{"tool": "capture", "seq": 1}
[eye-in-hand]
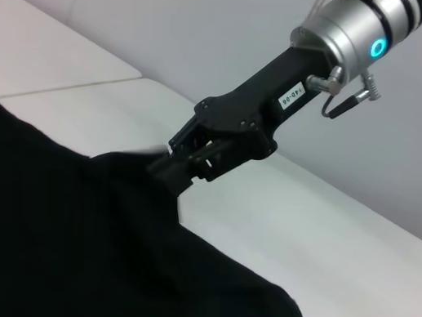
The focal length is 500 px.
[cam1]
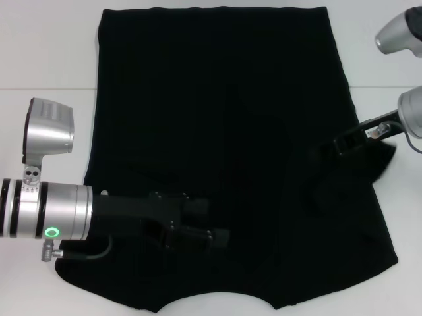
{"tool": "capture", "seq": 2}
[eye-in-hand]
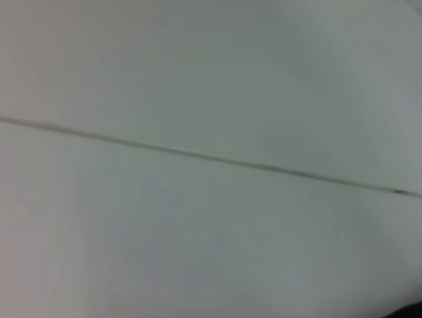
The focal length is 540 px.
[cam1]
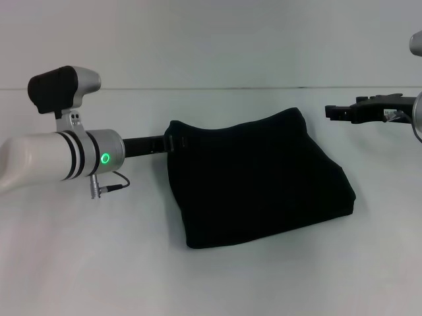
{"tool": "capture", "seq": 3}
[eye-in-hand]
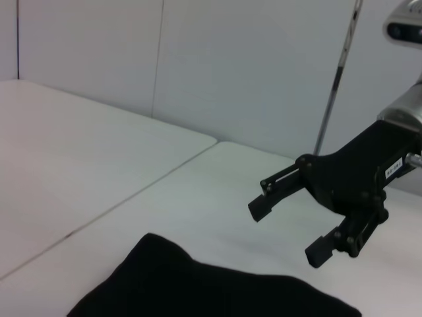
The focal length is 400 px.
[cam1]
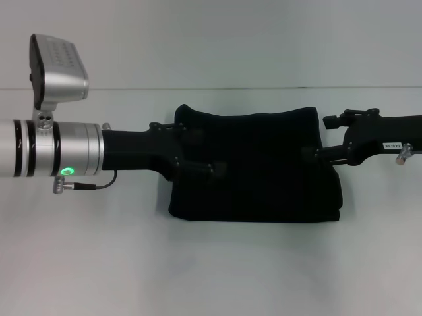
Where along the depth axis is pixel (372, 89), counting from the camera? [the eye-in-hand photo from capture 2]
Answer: 0.570 m
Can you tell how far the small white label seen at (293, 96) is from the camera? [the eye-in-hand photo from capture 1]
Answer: 0.411 m
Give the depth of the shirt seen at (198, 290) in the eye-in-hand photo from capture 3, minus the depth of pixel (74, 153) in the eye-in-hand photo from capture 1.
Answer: -0.087 m
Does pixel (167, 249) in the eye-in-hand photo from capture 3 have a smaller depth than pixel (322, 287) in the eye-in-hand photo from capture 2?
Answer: nope
